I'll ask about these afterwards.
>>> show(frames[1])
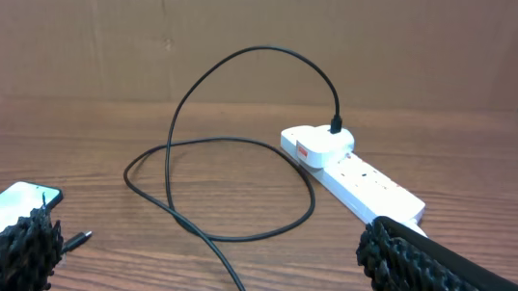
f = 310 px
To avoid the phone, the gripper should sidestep right.
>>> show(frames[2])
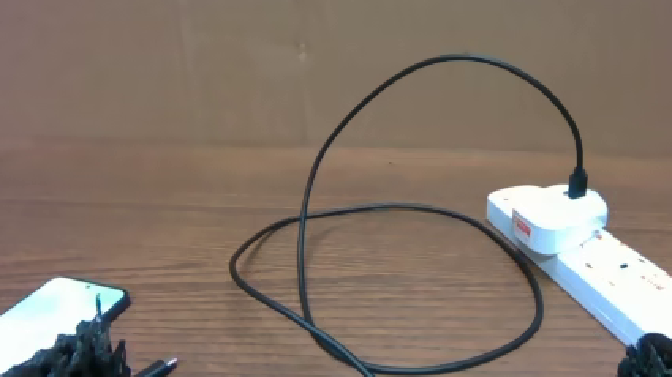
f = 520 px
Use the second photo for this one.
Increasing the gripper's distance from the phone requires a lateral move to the right.
